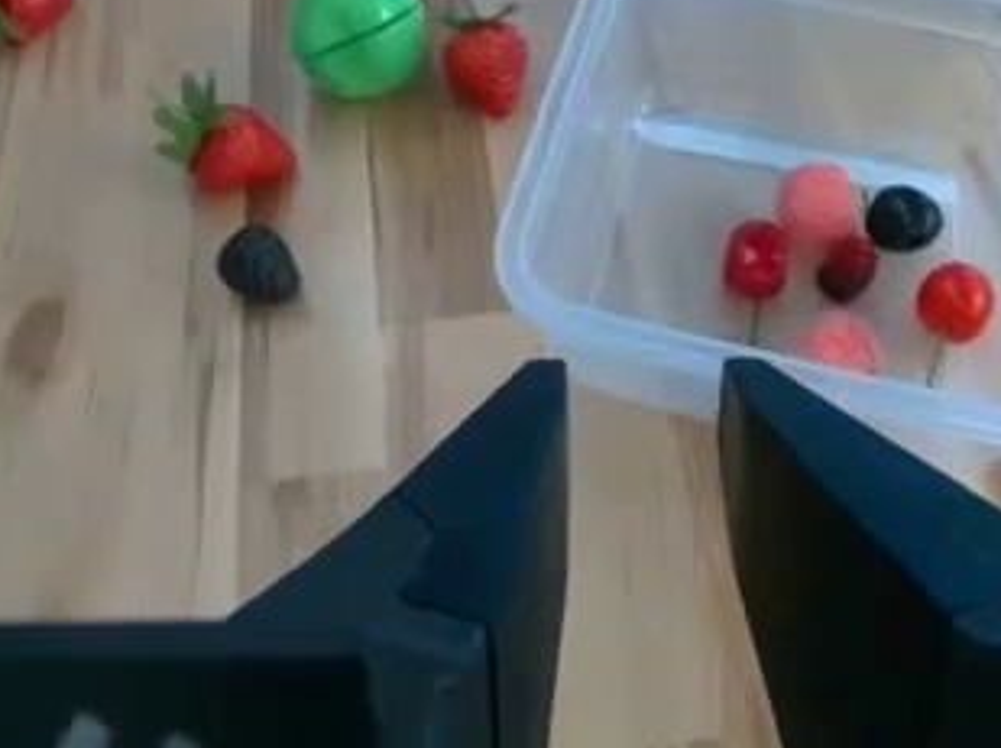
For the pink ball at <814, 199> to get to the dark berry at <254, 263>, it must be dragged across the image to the left.
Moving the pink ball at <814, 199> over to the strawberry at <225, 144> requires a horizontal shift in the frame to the left.
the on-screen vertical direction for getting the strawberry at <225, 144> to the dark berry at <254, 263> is down
